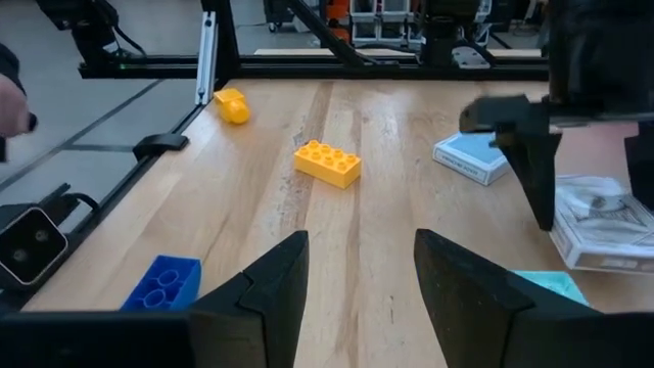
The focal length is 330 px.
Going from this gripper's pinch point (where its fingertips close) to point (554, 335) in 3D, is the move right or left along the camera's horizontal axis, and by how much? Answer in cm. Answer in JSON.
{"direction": "right", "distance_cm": 2.3}

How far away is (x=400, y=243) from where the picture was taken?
26.6 cm

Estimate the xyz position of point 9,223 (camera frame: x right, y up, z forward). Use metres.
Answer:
(-0.212, -0.025, 0.218)

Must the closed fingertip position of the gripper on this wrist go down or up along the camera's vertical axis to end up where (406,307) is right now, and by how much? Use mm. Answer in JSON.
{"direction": "down", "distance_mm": 63}

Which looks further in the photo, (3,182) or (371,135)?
(3,182)

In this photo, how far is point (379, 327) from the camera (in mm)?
210

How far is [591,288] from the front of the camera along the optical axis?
0.749 feet

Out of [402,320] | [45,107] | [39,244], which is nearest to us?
[402,320]

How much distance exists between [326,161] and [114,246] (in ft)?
0.64

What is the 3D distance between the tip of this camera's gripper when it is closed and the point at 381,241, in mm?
165

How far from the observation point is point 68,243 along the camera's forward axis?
0.861ft

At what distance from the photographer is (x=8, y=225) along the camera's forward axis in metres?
0.22

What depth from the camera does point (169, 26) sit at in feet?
11.58

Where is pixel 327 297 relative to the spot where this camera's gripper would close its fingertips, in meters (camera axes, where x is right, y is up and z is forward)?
(-0.012, -0.059, 0.119)

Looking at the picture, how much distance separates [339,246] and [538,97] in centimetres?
41.4

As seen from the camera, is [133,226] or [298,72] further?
[298,72]

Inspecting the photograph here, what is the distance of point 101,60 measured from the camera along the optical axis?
57.6cm

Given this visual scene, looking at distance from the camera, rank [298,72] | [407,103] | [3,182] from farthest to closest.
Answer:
[3,182] → [298,72] → [407,103]

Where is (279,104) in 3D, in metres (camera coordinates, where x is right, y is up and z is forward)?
(-0.074, 0.119, 0.489)

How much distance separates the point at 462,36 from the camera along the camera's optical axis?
52.9 cm

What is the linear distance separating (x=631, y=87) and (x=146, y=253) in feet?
1.18

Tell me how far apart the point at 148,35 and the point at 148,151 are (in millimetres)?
3655

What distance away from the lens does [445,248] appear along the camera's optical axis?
0.286 feet

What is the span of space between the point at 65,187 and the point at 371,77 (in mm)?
446

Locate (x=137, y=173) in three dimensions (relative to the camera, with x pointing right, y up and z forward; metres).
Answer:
(-0.206, 0.013, 0.354)

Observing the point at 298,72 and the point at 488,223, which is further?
the point at 298,72

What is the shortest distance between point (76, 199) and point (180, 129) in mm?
170
